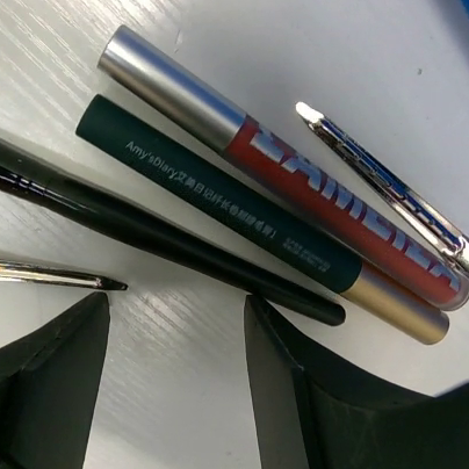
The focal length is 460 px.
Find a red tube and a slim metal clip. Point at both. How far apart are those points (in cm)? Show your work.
Red tube: at (255, 150), depth ≈ 12.2 cm
Slim metal clip: at (462, 253), depth ≈ 14.9 cm
Difference across the image ≈ 7.8 cm
Depth difference = 14.9 - 12.2 = 2.7 cm
Straight-line distance = sqrt(difference across the image^2 + depth difference^2) = sqrt(7.8^2 + 2.7^2) = 8.3 cm
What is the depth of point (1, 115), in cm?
12.8
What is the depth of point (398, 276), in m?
0.143
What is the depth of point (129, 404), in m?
0.171
